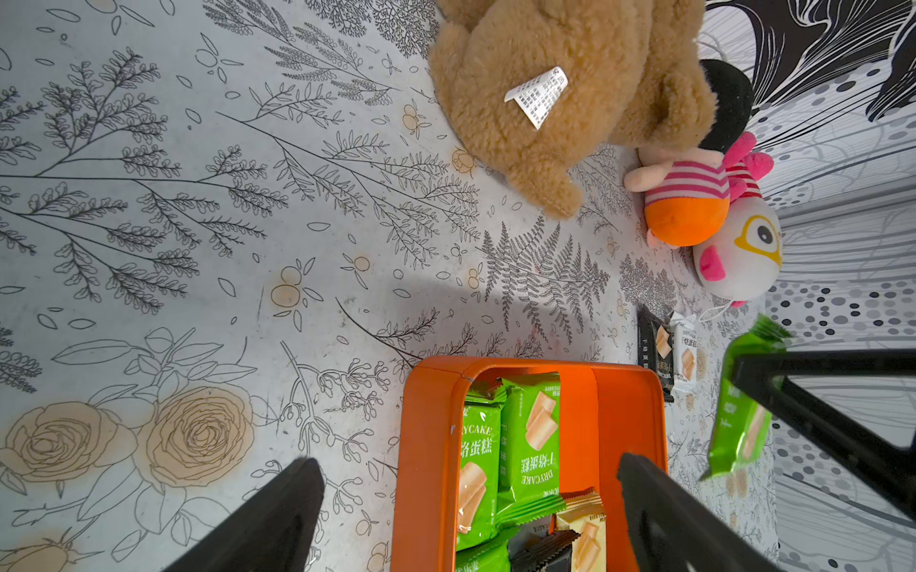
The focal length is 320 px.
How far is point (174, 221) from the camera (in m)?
0.143
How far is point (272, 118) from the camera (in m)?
0.169
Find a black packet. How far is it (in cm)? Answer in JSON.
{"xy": [656, 356], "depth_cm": 32.5}
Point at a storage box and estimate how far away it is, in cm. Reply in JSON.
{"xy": [612, 403], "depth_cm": 27.5}
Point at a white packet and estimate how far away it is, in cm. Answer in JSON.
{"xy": [682, 322], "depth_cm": 37.1}
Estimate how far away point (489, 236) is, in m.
0.243
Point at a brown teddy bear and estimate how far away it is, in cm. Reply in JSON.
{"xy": [561, 34], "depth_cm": 16.2}
